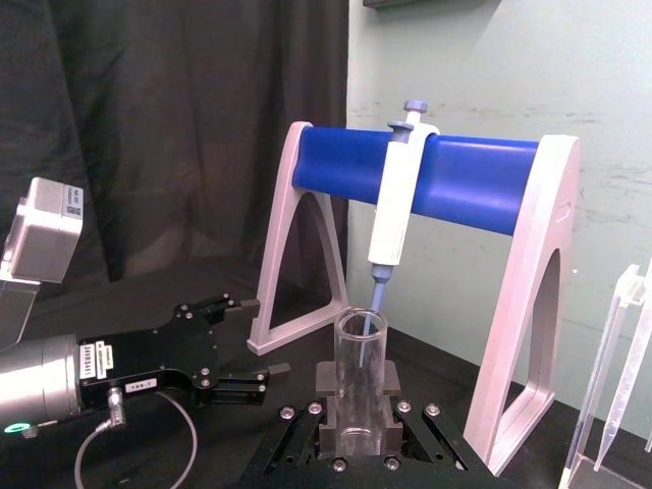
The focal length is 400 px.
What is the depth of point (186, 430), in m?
0.381
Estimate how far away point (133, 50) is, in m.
0.615
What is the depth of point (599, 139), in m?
0.581
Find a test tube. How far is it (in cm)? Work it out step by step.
Position in the image: (359, 346)
Opposite edges: (337, 382), (383, 382)
Apparent size = 383 − 337 = 46 px
Actual size ≈ 1.6 cm
Distance = focal length × actual size ÷ apparent size = 400 × 1.6 ÷ 46 = 13.9 cm
